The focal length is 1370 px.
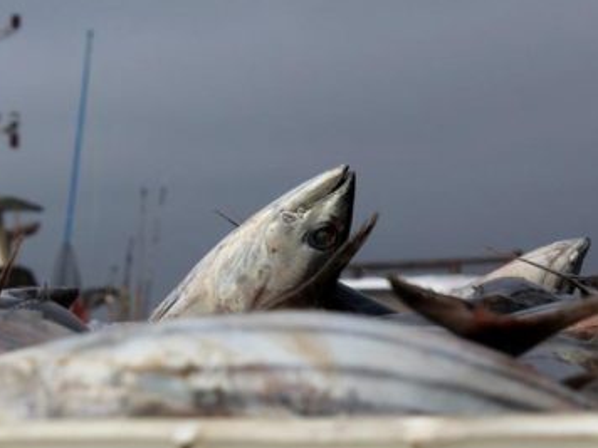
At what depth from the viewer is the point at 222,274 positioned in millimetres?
4206

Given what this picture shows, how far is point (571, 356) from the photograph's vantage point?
2.37 meters

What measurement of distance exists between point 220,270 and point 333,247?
38cm

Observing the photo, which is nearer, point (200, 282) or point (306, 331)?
point (306, 331)

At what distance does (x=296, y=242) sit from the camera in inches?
162

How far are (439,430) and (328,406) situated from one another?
22 cm

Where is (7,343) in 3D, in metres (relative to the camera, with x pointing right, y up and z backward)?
(-0.51, -0.21, -2.41)

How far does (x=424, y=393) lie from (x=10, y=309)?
57.0 inches

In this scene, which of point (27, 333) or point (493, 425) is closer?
point (493, 425)

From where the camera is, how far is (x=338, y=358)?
168cm

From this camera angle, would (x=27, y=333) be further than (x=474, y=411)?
Yes

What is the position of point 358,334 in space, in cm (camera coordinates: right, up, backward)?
(7, -14, -172)

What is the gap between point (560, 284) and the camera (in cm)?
494

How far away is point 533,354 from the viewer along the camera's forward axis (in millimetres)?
2289

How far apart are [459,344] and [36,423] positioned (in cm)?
56

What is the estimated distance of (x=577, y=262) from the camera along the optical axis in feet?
18.3

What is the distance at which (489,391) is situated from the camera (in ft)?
5.49

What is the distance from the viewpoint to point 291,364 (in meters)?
1.68

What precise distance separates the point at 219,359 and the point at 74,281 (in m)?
22.0

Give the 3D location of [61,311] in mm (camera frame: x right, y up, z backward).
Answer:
(-551, -202, -3164)

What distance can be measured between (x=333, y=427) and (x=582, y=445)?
0.87 ft

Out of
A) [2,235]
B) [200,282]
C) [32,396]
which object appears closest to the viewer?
[32,396]

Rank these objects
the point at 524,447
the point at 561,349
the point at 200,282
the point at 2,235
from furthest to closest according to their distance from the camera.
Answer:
the point at 2,235, the point at 200,282, the point at 561,349, the point at 524,447
